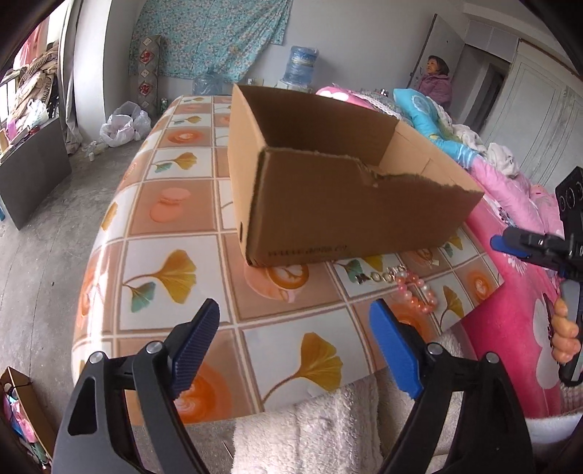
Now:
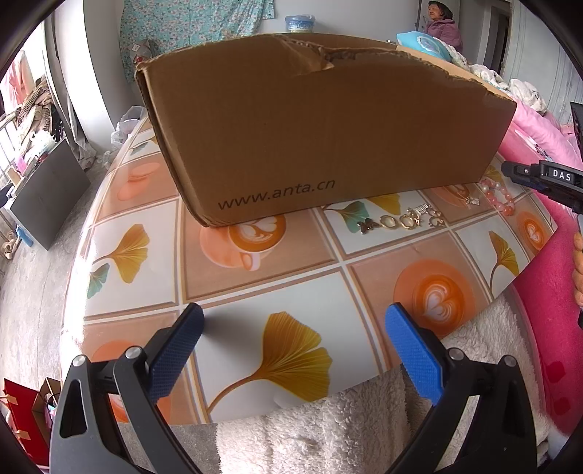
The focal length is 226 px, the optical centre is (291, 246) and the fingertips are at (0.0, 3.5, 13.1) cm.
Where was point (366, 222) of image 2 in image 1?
[361, 276]
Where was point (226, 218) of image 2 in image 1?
[268, 262]
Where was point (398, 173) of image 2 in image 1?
[387, 243]
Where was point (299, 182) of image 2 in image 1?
[325, 245]
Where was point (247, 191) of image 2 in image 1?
[291, 247]
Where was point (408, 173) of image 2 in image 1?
[392, 243]
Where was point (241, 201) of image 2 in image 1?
[284, 253]
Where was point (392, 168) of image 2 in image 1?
[384, 240]
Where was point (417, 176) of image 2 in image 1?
[399, 244]
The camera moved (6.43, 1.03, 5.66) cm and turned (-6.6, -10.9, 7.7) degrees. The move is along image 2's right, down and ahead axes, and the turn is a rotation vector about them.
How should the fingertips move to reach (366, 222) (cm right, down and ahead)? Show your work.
Match in image 1: (361, 276)
Lens distortion: small
Corrected for the turn = (361, 276) rotated by (6.6, 10.9, -7.7) degrees = (413, 238)
Disparity in x = 413 - 366 = 47 px
Pixels from centre = 413 - 291 = 122 px
Depth = (focal length * move right - pixels from centre * move ahead) / disparity = (226 * 6.43 - 122 * 5.66) / 47 = (1453.18 - 690.52) / 47 = 762.66 / 47 = 16.2 cm
Right of the camera ~ 5.6 cm
Down from the camera ~ -1.8 cm
From the fingertips = (right, down, depth) - fingertips = (5.6, -1.8, 16.2) - (0.0, 3.5, 13.1) = (5.6, -5.3, 3.1) cm
Is that point where the fingertips would close? no
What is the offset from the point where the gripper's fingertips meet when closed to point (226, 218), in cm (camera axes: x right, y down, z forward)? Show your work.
Match in image 1: (268, 262)
Lens distortion: small
Corrected for the turn = (268, 262) rotated by (6.6, 10.9, -7.7) degrees = (312, 236)
Disparity in x = 312 - 226 = 86 px
Pixels from centre = 312 - 291 = 21 px
Depth = (focal length * move right - pixels from centre * move ahead) / disparity = (226 * 6.43 - 21 * 5.66) / 86 = (1453.18 - 118.86) / 86 = 1334.32 / 86 = 15.5 cm
Right of the camera ~ -4.6 cm
Down from the camera ~ -2.0 cm
From the fingertips = (right, down, depth) - fingertips = (-4.6, -2.0, 15.5) - (0.0, 3.5, 13.1) = (-4.6, -5.5, 2.4) cm
Is that point where the fingertips would close? no
